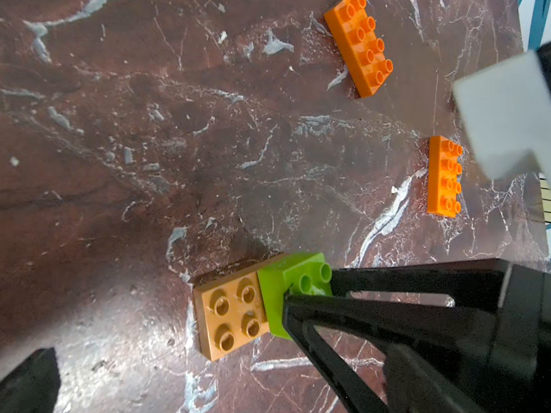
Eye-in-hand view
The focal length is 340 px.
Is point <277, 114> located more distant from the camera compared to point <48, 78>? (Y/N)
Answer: Y
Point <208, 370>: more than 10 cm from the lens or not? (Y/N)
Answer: Y
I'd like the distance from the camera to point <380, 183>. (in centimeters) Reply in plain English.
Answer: Around 27.7 cm.
